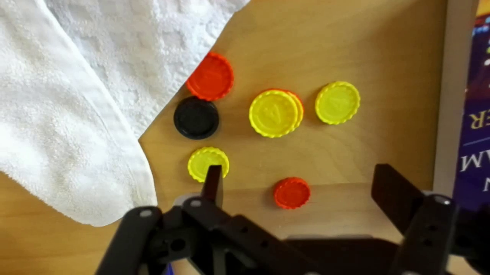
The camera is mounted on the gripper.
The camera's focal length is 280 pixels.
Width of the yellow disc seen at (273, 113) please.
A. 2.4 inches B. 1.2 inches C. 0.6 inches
B.
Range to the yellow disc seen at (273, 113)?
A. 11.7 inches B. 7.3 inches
B.
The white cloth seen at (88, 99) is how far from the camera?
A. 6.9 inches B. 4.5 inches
A.
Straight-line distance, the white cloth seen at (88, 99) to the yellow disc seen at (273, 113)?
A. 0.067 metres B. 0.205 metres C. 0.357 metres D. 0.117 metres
D.
